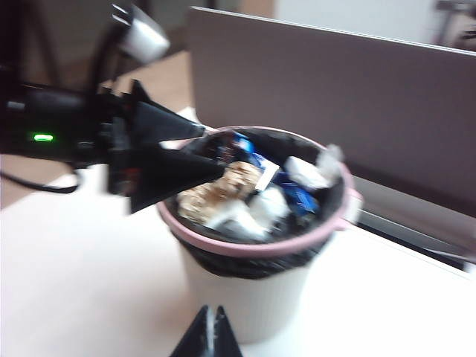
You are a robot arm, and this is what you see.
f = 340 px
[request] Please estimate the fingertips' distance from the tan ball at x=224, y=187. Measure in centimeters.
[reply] 31.2 centimeters.
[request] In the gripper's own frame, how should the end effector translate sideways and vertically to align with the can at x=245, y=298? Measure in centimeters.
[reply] Right: 0.9 centimeters, down: 27.0 centimeters.
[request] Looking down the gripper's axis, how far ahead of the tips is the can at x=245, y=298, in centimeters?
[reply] 22.1 centimeters.
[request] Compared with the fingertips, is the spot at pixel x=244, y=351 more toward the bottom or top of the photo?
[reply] Bottom.
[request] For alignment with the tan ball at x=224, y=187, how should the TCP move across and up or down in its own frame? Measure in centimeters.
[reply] Left: 1.9 centimeters, down: 14.1 centimeters.
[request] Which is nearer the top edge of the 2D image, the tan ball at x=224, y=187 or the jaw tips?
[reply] The tan ball at x=224, y=187.
